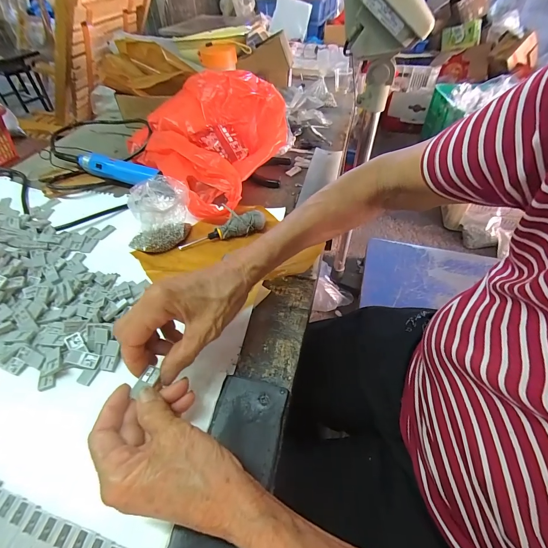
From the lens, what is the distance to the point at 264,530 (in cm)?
16.8

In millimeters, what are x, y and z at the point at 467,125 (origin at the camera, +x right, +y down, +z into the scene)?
(154, -118, 241)

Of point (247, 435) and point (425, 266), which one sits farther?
point (425, 266)

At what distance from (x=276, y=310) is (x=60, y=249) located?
0.308 m

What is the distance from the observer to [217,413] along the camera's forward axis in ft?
0.838

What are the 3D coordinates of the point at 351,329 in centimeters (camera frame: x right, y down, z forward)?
(11.4, 8.2, 44.5)

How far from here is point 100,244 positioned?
1.396ft

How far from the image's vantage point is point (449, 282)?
3.549ft

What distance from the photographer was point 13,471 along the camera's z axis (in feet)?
0.788

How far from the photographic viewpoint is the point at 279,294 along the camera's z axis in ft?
1.173

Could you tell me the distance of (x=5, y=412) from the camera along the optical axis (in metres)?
0.271

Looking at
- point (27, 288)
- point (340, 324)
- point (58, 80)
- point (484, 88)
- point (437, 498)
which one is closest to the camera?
point (437, 498)

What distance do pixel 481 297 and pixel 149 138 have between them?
0.577 m

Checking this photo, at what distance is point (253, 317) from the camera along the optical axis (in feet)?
1.095

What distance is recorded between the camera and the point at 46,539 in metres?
0.209

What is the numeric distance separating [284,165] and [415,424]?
452mm

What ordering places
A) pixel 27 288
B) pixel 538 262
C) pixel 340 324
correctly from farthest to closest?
pixel 340 324 → pixel 27 288 → pixel 538 262

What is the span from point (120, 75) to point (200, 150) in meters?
0.423

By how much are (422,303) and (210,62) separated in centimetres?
93.2

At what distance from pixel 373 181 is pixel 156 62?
27.68 inches

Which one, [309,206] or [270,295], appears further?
[270,295]

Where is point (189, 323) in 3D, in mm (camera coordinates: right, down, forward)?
(-65, 38, 234)

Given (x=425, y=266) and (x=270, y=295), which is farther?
(x=425, y=266)
